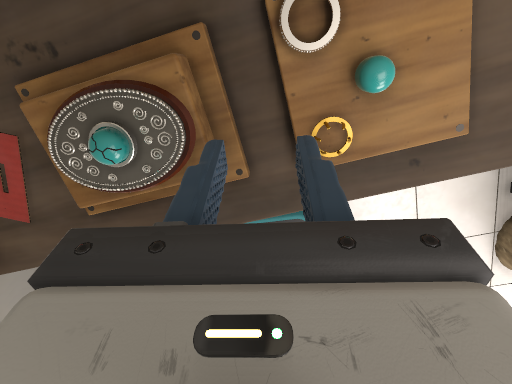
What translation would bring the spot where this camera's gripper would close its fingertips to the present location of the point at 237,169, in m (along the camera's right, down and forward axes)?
(-0.019, 0.004, 0.071)

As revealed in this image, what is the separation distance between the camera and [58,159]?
20.3cm

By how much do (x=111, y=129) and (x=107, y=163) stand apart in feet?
0.075

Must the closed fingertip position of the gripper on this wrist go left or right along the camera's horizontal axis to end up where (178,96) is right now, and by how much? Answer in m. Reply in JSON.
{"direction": "left", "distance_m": 0.056}

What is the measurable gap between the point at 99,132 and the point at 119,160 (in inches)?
0.83

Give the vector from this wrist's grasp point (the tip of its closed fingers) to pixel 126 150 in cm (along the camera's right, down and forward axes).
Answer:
(-9.1, -0.5, 2.5)

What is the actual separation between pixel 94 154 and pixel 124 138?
21 mm

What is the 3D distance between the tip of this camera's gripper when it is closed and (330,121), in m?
0.080

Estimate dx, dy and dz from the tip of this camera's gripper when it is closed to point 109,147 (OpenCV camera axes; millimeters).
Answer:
(-98, -6, 15)

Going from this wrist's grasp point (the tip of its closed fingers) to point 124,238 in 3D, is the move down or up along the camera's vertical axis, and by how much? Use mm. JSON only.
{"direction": "down", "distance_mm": 36}

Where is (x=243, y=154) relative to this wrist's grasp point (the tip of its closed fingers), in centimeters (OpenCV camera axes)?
(-1.3, -0.9, 7.0)

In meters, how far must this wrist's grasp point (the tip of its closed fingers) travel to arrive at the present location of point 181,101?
0.071

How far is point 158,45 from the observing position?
0.650 feet

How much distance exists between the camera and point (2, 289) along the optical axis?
497mm

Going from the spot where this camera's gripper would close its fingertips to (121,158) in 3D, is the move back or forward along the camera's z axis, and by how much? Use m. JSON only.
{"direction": "forward", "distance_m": 0.023}

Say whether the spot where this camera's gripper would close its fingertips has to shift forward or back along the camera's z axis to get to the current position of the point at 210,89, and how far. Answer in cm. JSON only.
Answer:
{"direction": "forward", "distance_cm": 4.6}

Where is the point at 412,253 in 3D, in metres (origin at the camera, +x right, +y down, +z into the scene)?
(0.038, 0.015, 0.067)

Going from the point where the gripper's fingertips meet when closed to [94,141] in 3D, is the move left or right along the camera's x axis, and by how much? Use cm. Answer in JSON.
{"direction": "left", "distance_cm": 10.7}

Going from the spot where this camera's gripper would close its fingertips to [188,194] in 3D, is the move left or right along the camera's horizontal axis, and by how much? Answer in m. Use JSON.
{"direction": "left", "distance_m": 0.031}

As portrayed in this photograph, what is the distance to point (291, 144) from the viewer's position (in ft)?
0.769
